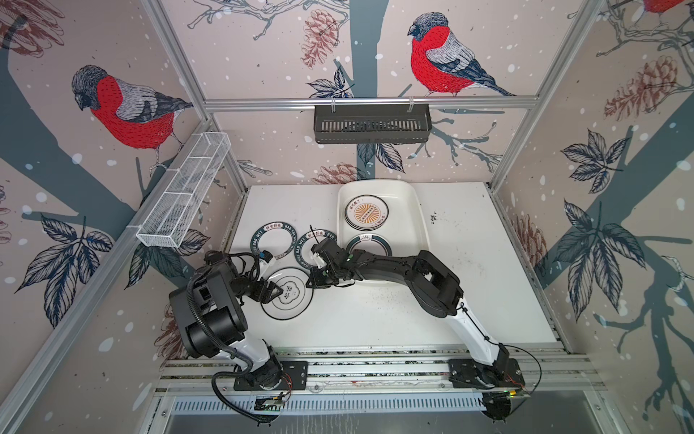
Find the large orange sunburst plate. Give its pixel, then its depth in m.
(363, 213), 1.103 m
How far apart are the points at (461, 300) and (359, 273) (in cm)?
25.9
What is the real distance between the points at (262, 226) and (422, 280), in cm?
73.0
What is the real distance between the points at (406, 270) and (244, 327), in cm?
34.2
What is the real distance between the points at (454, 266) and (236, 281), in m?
0.737
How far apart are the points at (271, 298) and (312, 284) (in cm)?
14.0
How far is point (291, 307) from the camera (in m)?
0.872
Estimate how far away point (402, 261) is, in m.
0.624
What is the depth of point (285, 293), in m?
0.901
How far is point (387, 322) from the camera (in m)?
0.847
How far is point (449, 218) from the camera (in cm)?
110.6
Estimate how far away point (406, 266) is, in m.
0.603
